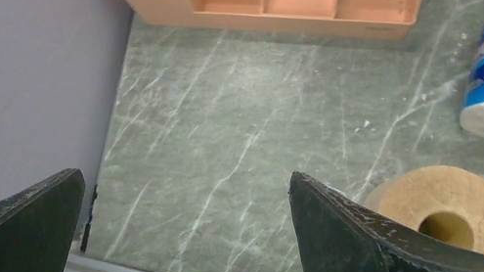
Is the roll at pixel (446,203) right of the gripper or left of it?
Right.
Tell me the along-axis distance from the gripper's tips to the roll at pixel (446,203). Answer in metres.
0.073 m.
